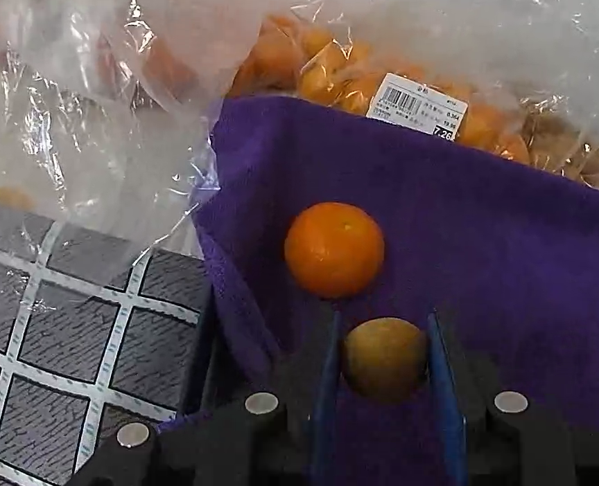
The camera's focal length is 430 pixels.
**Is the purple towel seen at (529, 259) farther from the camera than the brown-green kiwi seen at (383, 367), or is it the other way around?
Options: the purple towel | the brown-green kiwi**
the purple towel

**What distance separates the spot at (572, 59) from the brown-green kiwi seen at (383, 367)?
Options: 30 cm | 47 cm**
30 cm

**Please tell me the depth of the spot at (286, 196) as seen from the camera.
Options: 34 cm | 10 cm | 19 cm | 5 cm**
19 cm

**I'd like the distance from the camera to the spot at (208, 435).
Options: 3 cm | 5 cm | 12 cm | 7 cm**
7 cm

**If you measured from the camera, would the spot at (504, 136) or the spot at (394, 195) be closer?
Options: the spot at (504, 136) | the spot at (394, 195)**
the spot at (394, 195)

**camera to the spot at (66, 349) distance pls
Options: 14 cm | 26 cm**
14 cm

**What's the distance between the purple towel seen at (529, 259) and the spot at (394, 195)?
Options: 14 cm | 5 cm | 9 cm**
9 cm

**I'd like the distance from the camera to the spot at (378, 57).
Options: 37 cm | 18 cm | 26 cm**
26 cm

